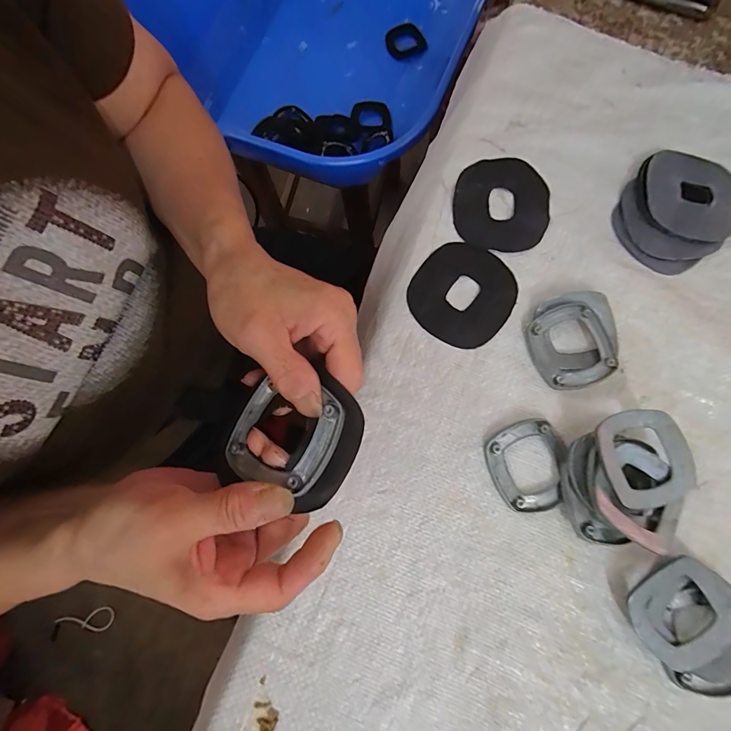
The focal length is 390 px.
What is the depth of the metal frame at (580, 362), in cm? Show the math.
Endpoints: (571, 292), (571, 390)
Actual span ≈ 7.4 cm
Span in the image = 390 - 292 = 98 px
Distance from the camera = focal length * actual span / span in the image = 390 * 7.4 / 98 = 29.4 cm
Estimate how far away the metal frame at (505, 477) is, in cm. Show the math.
Endpoints: (526, 419), (526, 513)
Actual span ≈ 6.7 cm
Span in the image = 513 - 419 = 94 px
Distance from the camera = focal length * actual span / span in the image = 390 * 6.7 / 94 = 27.8 cm
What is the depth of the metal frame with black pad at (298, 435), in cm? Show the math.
Endpoints: (304, 341), (232, 484)
Actual span ≈ 8.6 cm
Span in the image = sqrt((304 - 232)^2 + (484 - 341)^2) = 160 px
Distance from the camera = focal length * actual span / span in the image = 390 * 8.6 / 160 = 21.0 cm
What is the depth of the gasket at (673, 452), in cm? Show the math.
Endpoints: (626, 410), (665, 505)
Actual span ≈ 6.8 cm
Span in the image = sqrt((665 - 626)^2 + (505 - 410)^2) = 103 px
Distance from the camera = focal length * actual span / span in the image = 390 * 6.8 / 103 = 25.7 cm
